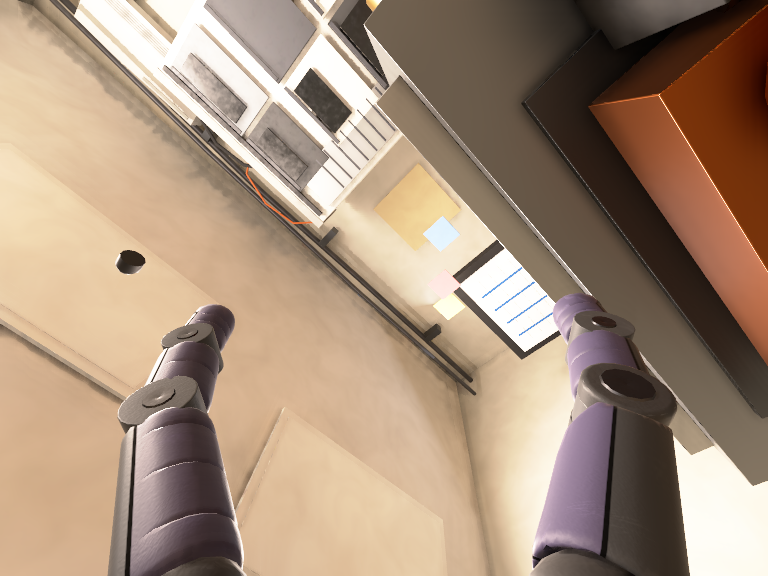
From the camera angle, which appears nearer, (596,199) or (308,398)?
(596,199)

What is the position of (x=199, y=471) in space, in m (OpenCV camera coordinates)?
(-0.037, 0.036, 0.064)

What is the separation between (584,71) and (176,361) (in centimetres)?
49.3

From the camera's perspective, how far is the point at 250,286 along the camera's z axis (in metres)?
2.792

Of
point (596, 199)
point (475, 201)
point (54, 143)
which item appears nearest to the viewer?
point (596, 199)

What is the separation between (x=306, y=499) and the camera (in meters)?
1.868

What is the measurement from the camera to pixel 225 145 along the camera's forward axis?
11.636 ft

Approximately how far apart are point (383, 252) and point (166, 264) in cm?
228.0

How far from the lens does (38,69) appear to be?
8.605 feet

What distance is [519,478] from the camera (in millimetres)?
3020

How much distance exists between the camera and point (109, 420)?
148.4 centimetres

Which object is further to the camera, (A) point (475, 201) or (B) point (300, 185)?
(B) point (300, 185)

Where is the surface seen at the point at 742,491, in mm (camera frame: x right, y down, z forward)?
(2153, 1222, 1947)

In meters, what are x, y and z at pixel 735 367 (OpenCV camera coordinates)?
(0.577, 0.130, 0.532)

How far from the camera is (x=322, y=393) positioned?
2589 mm

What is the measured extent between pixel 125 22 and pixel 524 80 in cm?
418.9

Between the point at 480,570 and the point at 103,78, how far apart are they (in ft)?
18.469

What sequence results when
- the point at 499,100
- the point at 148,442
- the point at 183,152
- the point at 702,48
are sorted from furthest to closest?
the point at 183,152
the point at 499,100
the point at 702,48
the point at 148,442

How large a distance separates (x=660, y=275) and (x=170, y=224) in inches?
118.50

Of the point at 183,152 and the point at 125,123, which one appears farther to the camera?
the point at 183,152

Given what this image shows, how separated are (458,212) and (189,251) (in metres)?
2.661

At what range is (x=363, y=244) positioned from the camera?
3912 millimetres

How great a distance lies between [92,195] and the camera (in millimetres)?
2214
